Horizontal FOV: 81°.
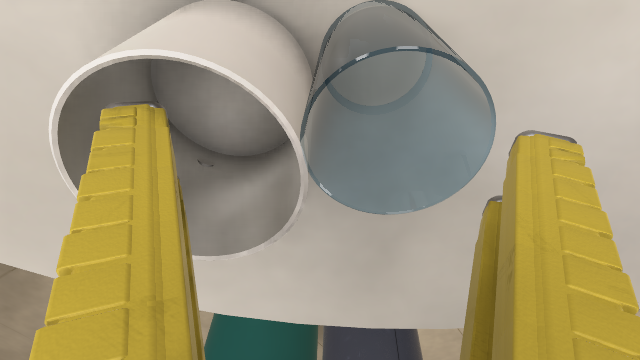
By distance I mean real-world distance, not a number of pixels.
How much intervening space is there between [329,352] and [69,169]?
47.6 cm

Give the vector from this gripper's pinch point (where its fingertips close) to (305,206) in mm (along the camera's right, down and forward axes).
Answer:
(-17, 25, 129)

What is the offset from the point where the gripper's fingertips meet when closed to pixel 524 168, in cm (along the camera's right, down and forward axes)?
(5.5, 0.3, -3.3)

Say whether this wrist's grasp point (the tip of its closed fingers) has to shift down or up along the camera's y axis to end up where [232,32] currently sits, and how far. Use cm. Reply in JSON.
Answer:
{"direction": "up", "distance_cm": 5.3}

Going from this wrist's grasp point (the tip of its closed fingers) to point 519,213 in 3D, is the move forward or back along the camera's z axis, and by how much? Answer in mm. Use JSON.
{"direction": "back", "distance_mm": 50}

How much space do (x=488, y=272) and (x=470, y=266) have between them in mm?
206

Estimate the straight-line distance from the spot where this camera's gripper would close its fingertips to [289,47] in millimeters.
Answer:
72

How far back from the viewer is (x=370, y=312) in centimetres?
35.1

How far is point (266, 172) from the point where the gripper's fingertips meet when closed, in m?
0.084

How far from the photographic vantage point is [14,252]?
31.7cm

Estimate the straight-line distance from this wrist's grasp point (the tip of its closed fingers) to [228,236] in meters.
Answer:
0.074

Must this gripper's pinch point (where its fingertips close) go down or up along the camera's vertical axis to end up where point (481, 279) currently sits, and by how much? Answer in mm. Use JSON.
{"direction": "down", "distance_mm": 37}

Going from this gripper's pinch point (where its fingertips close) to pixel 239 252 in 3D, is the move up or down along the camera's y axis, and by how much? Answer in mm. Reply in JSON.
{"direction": "down", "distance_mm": 40}

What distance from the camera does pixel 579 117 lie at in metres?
0.226

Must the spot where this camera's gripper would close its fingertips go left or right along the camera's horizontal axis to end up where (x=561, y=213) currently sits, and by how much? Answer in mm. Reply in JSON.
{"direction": "right", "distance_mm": 54}

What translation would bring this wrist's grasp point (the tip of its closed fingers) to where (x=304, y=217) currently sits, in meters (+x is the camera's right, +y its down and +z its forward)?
(-0.018, 0.034, 0.136)

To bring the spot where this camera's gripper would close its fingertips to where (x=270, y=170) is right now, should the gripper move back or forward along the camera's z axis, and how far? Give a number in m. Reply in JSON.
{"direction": "forward", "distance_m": 0.074}

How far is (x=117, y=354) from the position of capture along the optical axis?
0.193ft

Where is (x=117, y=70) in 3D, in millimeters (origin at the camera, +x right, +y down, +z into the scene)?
(-90, -49, 167)
